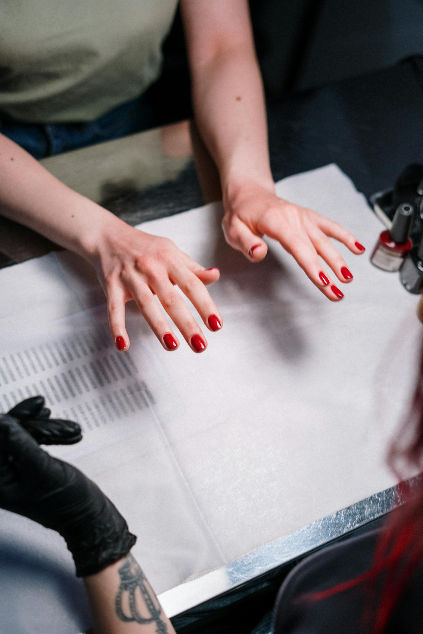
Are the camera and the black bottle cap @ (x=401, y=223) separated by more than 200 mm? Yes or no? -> Yes.
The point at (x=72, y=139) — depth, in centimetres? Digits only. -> 69.0
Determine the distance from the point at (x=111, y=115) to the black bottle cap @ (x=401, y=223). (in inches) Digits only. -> 14.6
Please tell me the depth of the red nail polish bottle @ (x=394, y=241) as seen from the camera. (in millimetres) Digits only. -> 562
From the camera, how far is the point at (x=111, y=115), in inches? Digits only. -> 28.1
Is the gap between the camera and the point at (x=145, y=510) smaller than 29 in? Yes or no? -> Yes.
